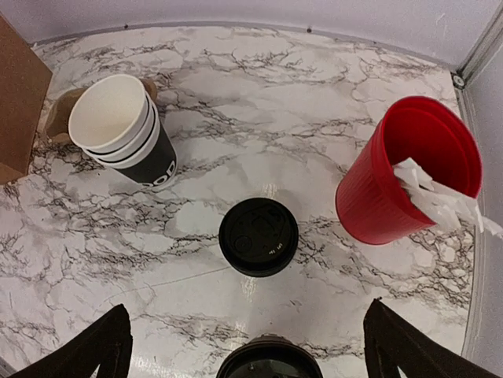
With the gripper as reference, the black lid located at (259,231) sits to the right.
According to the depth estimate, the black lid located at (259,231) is 28.7 cm from the camera.
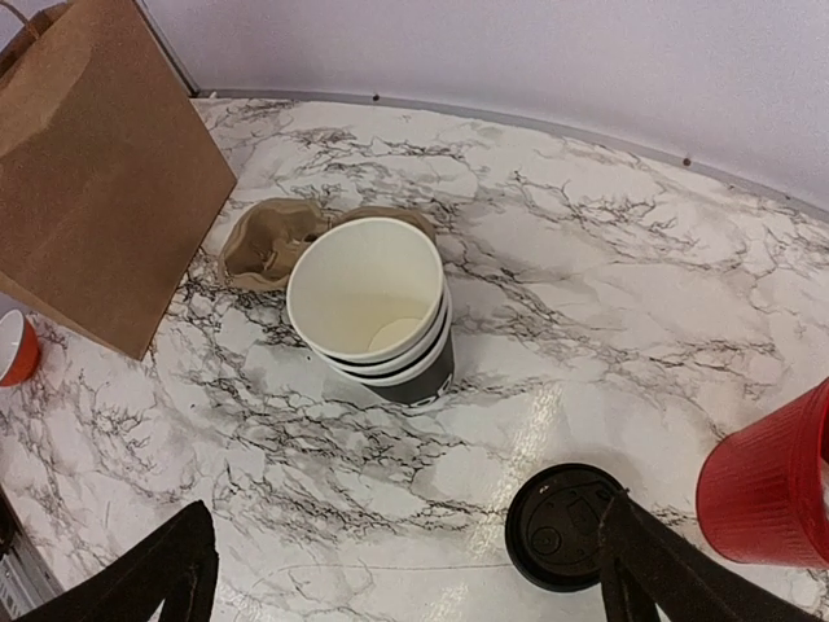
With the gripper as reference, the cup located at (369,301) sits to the left.
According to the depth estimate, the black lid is 25.3 cm from the camera.
